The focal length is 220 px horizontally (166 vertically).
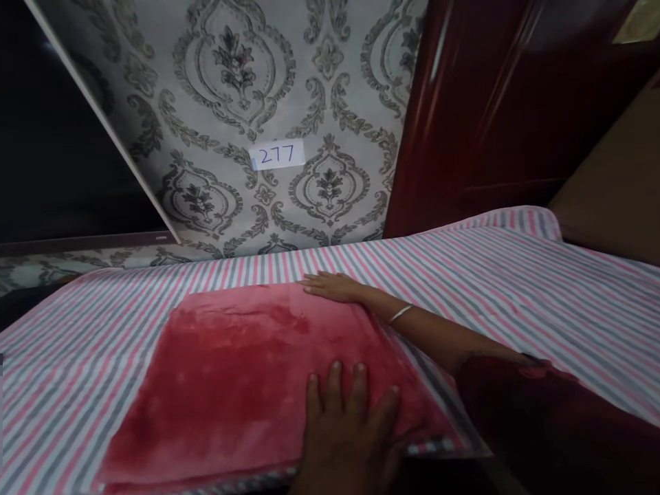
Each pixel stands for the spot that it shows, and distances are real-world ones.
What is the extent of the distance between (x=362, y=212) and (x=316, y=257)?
0.758 ft

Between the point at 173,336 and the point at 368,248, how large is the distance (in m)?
0.549

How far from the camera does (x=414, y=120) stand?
534 millimetres

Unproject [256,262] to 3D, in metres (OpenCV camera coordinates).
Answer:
(-0.214, 0.058, 0.619)

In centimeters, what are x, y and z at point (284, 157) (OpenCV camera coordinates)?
(-11.1, -28.2, 52.1)

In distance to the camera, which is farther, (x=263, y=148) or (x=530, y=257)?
(x=530, y=257)

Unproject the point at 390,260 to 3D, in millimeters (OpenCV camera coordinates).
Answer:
(155, 44, 632)

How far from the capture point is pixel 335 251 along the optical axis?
66.9cm

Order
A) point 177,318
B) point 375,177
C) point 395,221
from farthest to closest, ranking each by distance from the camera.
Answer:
point 395,221 → point 375,177 → point 177,318

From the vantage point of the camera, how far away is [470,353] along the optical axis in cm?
28.9

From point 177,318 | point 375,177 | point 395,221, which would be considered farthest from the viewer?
point 395,221

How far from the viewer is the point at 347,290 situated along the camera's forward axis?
434mm

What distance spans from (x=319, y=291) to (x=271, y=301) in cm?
10.0

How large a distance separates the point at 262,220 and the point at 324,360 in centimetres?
47.6

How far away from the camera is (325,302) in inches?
16.65

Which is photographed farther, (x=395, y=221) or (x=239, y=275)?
(x=395, y=221)

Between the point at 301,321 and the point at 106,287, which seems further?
the point at 106,287

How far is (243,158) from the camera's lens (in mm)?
495

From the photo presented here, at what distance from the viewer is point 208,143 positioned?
0.454 meters

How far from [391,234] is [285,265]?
37.0 centimetres

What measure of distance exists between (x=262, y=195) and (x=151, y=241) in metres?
0.383

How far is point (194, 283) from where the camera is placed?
0.525 m

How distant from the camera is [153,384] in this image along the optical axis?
0.837 ft
